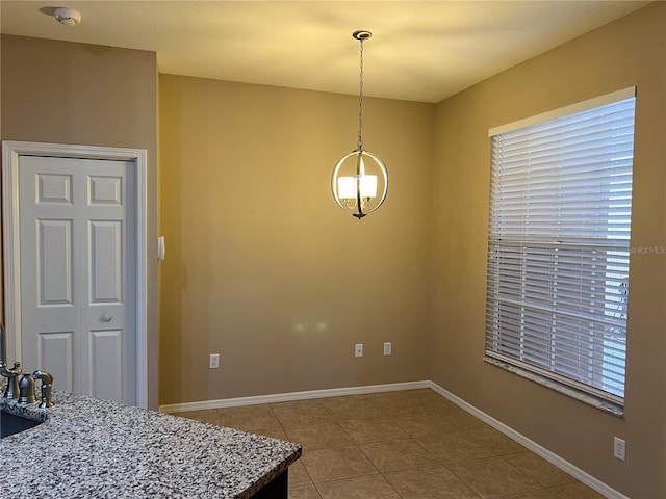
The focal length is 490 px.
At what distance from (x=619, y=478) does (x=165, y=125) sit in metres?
3.84

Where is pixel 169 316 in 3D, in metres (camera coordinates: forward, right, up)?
(3.88, -1.30, -0.53)

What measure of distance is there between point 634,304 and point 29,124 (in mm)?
3734

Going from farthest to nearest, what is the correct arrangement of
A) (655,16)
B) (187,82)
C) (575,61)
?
(187,82), (575,61), (655,16)

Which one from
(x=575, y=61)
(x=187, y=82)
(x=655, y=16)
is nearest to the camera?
(x=655, y=16)

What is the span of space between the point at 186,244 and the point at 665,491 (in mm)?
3437

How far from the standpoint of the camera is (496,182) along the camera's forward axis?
12.3ft

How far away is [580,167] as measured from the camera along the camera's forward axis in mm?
2980

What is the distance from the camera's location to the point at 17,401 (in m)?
1.56

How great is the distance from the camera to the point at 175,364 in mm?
3918

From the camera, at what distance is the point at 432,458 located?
3217 millimetres

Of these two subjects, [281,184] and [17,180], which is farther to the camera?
[281,184]

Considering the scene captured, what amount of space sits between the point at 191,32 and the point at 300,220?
173cm

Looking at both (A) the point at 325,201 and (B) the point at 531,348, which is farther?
(A) the point at 325,201

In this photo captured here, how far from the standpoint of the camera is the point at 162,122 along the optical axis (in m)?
3.81

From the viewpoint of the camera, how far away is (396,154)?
4488mm

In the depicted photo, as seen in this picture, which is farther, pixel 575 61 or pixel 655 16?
pixel 575 61

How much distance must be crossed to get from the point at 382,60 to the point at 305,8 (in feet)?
3.14

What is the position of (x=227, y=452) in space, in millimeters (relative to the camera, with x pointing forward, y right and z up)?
(1300, -281, -542)

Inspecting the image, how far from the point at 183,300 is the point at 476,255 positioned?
2395 mm

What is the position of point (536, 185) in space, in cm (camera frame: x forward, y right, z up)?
(335, 140, 44)

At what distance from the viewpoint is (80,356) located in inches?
131

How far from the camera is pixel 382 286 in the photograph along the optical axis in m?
4.50
